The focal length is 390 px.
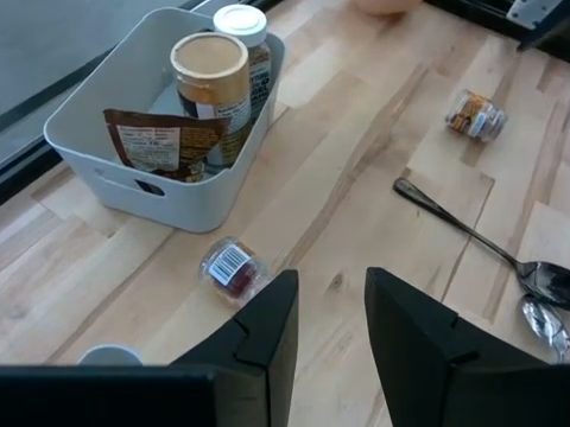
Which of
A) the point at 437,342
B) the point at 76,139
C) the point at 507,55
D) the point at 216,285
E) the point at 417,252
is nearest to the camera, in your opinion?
the point at 437,342

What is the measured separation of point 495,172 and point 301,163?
20.9cm

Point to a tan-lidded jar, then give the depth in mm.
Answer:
(208, 69), 282 mm

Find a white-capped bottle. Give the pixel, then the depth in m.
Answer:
[241, 23], 0.323 m

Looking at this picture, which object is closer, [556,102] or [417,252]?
[417,252]

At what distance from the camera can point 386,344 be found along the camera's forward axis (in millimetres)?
86

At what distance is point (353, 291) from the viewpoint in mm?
319

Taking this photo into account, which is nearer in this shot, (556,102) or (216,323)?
(216,323)

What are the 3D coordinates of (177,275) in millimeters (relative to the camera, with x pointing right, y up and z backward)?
(-87, -51, -315)

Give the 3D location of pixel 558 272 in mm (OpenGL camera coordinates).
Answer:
(234, -50, -317)

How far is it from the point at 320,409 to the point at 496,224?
24.2 centimetres

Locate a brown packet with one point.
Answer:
[162,146]

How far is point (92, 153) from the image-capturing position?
12.98 inches

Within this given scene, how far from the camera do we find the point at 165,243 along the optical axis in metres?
0.330

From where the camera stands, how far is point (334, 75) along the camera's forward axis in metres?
0.469

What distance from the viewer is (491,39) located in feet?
1.762

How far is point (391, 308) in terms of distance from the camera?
82 millimetres

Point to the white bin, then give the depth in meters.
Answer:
(111, 178), 0.290 meters

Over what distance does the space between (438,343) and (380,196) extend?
1.053 feet

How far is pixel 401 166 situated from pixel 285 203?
13.2 cm

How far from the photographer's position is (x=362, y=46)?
1.657 feet

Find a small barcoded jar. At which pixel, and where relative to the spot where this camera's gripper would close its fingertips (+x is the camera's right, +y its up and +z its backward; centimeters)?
[232,267], offset (-5.2, -1.9, -17.0)
